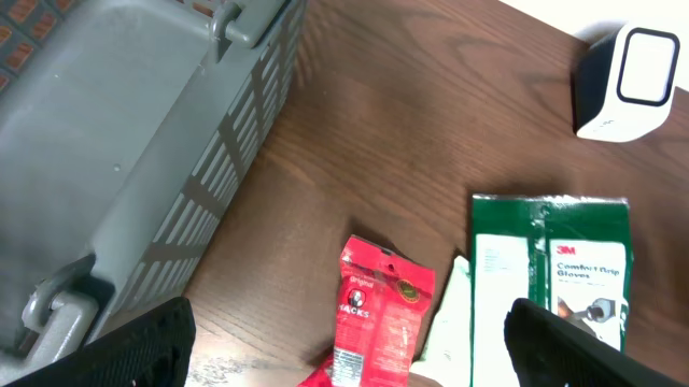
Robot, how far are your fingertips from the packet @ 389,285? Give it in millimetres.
My estimate: 269 millimetres.
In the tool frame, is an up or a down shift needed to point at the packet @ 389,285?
The gripper should go down.
